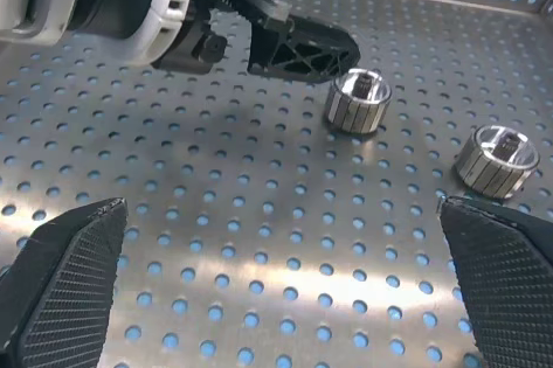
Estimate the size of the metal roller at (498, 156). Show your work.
Actual size ≈ 4.0 cm
Opposite edges: (477, 190), (516, 131)
Size in pixels = √((516 - 477)² + (190 - 131)²) = 71 px
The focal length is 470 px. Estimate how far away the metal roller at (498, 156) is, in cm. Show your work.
Depth = focal length × actual size / size in pixels = 470 × 4.0 / 71 = 26.5 cm
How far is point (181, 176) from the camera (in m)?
0.251
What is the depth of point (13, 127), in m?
0.265
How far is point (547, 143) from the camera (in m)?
0.303
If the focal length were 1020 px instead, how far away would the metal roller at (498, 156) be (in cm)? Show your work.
Depth = focal length × actual size / size in pixels = 1020 × 4.0 / 71 = 57.5 cm
